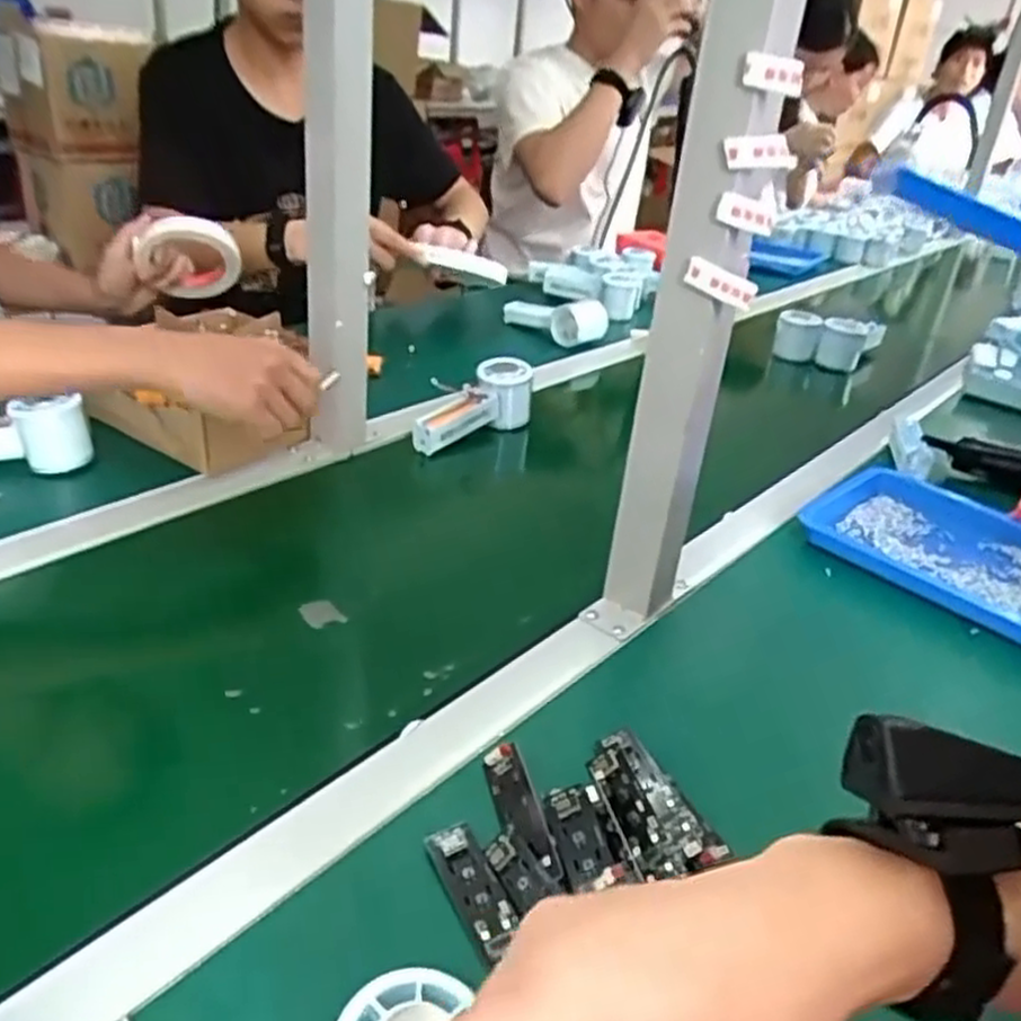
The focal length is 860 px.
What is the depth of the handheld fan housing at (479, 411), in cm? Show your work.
Edges: (413, 424), (533, 388)
Actual size ~ 12.8 cm
Size in the image = sqrt((533 - 413)**2 + (424 - 388)**2) = 125 px
Distance from the camera = focal length * actual size / size in the image = 860 * 12.8 / 125 = 88.1 cm
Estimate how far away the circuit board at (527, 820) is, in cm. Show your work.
Edges: (504, 741), (552, 879)
Actual size ~ 7.6 cm
Size in the image = sqrt((552 - 504)**2 + (879 - 741)**2) = 146 px
Distance from the camera = focal length * actual size / size in the image = 860 * 7.6 / 146 = 44.8 cm
